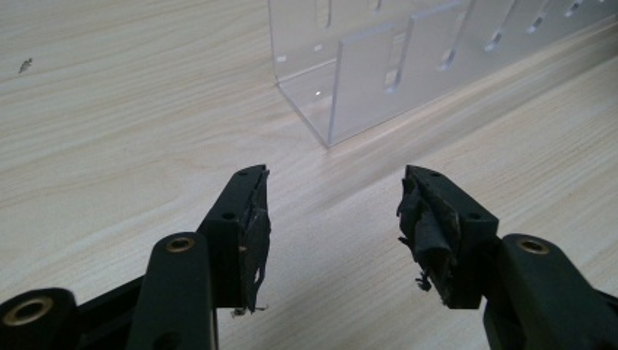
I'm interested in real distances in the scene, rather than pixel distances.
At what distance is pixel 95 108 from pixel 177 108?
2.16 inches

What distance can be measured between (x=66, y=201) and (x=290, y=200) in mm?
124

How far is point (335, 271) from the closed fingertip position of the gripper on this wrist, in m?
0.058

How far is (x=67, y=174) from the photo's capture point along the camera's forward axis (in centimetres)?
18.3

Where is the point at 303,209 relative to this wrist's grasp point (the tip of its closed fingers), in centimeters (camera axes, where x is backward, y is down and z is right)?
(-6.0, 1.1, -1.2)

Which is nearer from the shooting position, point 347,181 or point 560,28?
point 347,181

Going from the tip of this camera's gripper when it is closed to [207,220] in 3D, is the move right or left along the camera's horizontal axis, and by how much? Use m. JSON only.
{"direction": "left", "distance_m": 0.033}

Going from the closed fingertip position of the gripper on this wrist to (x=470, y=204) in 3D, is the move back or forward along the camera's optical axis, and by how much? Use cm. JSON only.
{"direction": "back", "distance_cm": 3.5}

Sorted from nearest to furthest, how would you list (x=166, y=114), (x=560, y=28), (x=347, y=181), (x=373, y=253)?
(x=373, y=253)
(x=347, y=181)
(x=166, y=114)
(x=560, y=28)

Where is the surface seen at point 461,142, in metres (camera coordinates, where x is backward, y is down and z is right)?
(-0.203, -0.021, 0.098)

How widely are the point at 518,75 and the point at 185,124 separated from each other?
0.247 metres

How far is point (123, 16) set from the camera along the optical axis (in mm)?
273

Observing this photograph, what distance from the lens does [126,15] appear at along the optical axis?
0.900 feet

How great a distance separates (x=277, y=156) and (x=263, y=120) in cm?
3.2

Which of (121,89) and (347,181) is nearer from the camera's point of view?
(347,181)

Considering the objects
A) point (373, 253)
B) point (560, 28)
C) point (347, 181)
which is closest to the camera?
point (373, 253)

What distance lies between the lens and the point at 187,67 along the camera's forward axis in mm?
237

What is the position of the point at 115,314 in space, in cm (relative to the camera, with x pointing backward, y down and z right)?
(-6.4, 2.8, -4.0)

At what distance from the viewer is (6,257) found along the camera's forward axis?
0.155 m

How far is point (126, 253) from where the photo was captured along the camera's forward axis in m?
0.158

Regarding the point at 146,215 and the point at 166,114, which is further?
the point at 166,114

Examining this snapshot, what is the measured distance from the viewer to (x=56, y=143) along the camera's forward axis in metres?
0.195

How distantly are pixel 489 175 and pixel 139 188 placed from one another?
0.205 m

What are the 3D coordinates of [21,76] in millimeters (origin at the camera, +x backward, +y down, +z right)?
(-228, -72, -209)

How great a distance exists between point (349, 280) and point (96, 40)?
27.0cm

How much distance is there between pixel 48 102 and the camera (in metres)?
0.214

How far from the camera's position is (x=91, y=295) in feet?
0.478
